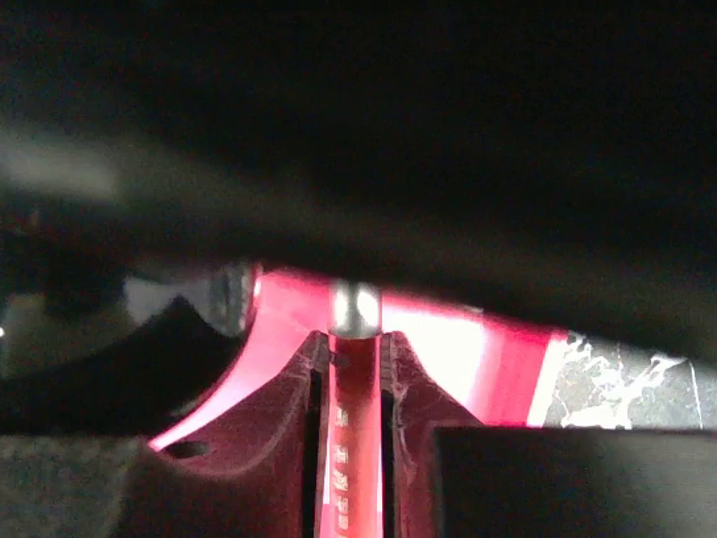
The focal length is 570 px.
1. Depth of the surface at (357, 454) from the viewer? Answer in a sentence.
The camera sees the surface at (357, 454) at a depth of 0.139 m.
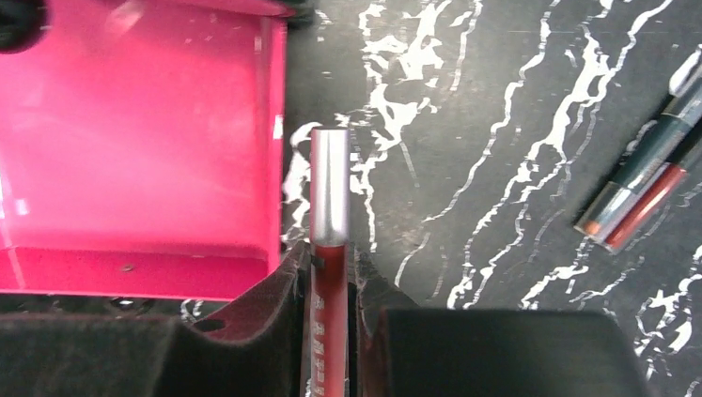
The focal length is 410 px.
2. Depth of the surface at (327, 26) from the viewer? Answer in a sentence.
The camera sees the surface at (327, 26) at a depth of 0.221 m.
